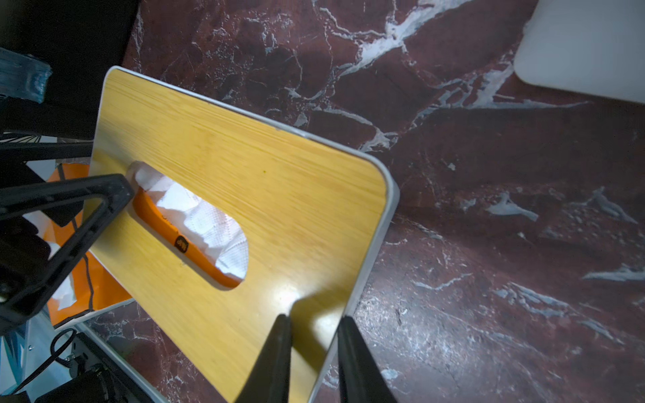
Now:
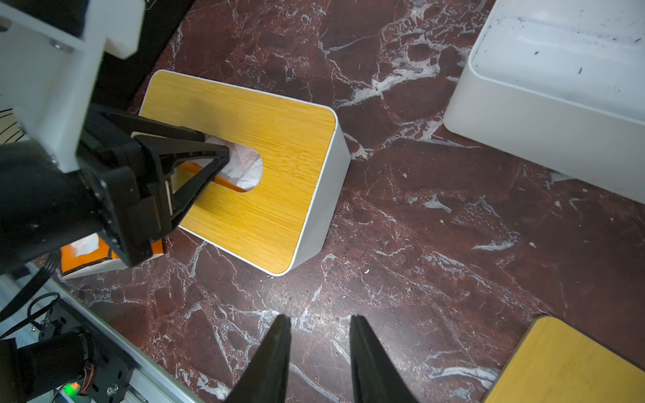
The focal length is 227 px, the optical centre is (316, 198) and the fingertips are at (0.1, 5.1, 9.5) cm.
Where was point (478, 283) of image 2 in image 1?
[598, 334]
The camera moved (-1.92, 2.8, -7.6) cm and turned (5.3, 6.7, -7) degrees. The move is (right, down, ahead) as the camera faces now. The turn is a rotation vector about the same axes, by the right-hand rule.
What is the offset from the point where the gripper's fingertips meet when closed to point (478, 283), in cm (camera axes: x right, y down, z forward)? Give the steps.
Same point in image 1: (598, 334)
Lens distortion: small
With the camera's turn undone = (598, 334) rotated by (-5.3, -6.7, 7) degrees = (536, 376)
Parallax in y = 376 - 283 = 93 px
Pixels from centre = 376 - 198 = 178 px
Depth = (focal length * move down - pixels from centre * move ahead) / parallax = (227 * 2.8 - 178 * (-7.6)) / 93 = (635.6 - (-1352.8)) / 93 = 1988.4 / 93 = 21.4 cm
Right of the camera ~ 15.3 cm
Down from the camera ~ 7.5 cm
Offset = (right, down, depth) - fingertips = (15.3, 7.5, 21.4) - (0.1, 5.1, 9.5) = (15.2, 2.4, 11.9) cm
Between the fingers? no
